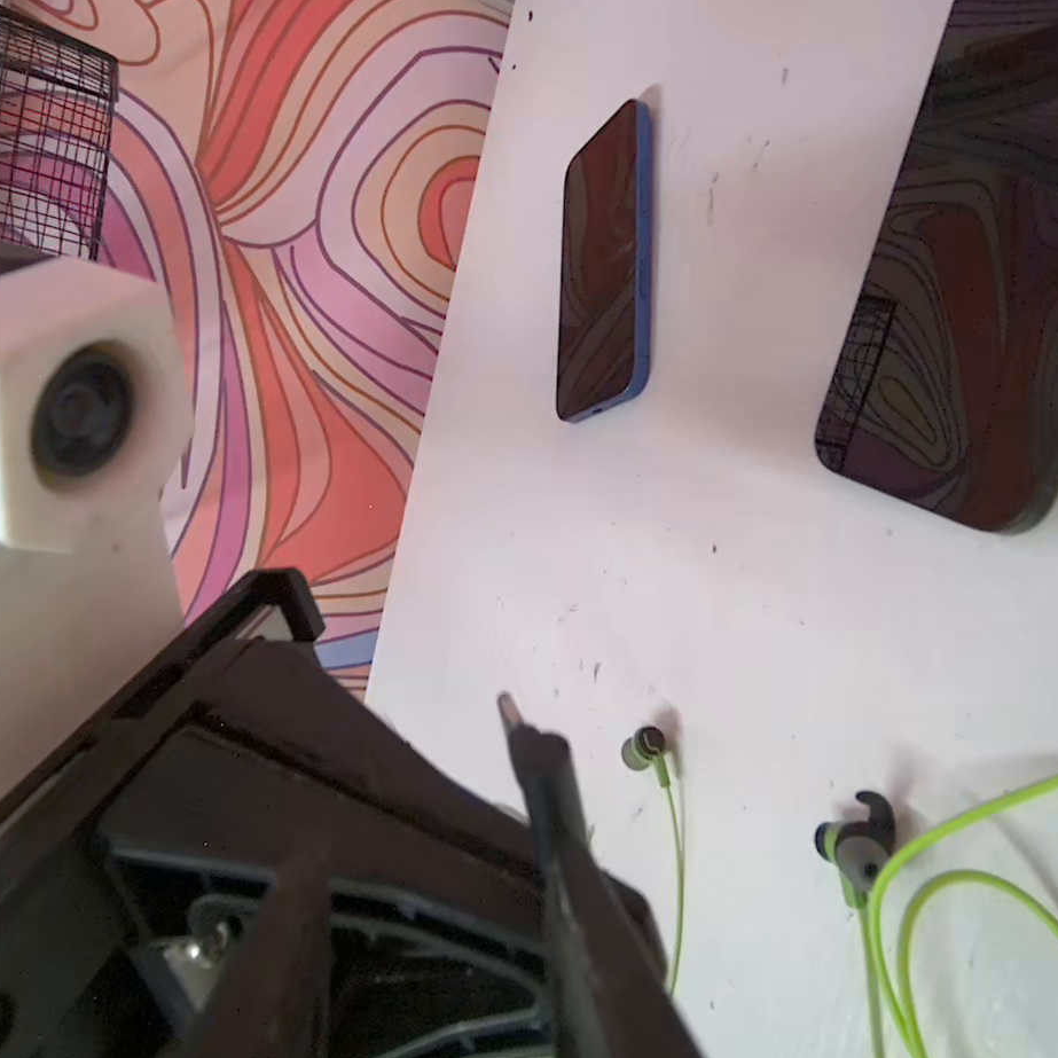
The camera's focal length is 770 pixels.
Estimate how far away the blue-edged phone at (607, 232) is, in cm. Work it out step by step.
Physical size: about 15.1 cm
Edge pixels: (602, 409), (611, 117)
Apparent size = sqrt((611 - 602)^2 + (409 - 117)^2) = 292 px
Depth = focal length * physical size / apparent size = 770 * 15.1 / 292 = 39.8 cm
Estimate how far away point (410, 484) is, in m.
0.698
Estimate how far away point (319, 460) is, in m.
0.669
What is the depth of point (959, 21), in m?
0.232
